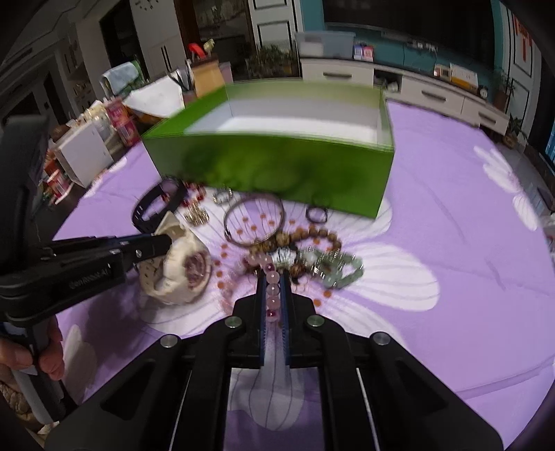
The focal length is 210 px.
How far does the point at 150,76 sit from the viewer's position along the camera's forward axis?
207.9 centimetres

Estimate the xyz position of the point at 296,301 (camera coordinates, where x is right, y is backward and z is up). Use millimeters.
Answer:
(9, -88, -33)

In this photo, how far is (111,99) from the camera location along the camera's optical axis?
40.2cm

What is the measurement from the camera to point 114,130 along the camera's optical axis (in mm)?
401

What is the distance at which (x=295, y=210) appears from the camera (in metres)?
0.202

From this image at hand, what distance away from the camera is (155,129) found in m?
0.229

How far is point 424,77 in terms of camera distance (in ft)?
3.413

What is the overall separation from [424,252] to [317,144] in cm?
13.0

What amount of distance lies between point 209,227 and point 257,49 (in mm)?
2228

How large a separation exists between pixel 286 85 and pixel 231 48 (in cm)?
361.5

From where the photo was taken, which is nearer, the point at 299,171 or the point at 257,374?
the point at 257,374

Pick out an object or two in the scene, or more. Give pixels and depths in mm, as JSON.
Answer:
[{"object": "cream watch", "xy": [180, 267], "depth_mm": 132}, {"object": "green box", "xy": [277, 166], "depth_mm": 179}]

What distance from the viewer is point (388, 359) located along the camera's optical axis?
1.94 inches

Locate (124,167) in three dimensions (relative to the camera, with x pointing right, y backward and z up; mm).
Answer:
(-292, -329, 113)

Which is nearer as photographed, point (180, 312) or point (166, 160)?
point (180, 312)

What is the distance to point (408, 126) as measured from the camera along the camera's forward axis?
0.303 m

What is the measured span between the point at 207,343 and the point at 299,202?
0.163 meters

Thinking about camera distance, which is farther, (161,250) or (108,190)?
(108,190)
